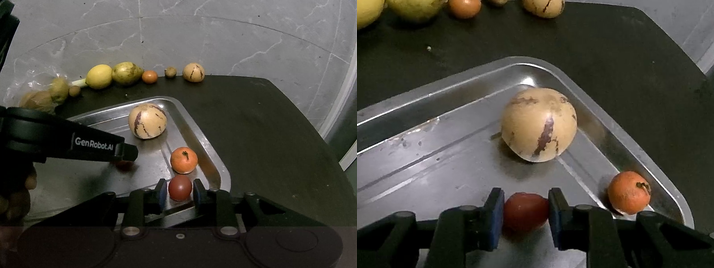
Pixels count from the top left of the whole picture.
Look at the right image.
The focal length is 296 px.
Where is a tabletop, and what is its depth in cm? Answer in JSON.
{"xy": [642, 56], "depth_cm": 34.3}
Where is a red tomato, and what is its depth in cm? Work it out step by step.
Location: (525, 211)
Edge pixels: (526, 193), (526, 232)
Span in pixels = 232 − 193 = 39 px
True span ≈ 2.2 cm
Distance from the camera = focal length × true span ÷ span in pixels = 296 × 2.2 ÷ 39 = 16.7 cm
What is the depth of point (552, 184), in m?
0.198
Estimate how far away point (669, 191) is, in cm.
20.6
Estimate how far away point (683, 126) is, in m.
0.286
